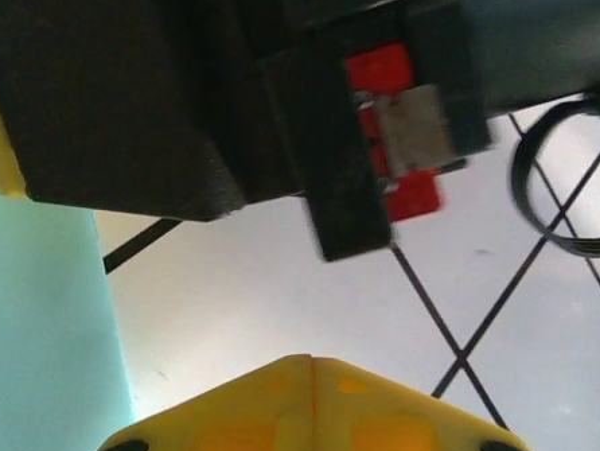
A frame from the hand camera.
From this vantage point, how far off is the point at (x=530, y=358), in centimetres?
21.8cm
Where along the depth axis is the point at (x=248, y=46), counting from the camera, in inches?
3.2in
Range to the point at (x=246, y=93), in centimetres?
8.3cm
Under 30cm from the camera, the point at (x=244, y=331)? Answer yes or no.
Yes
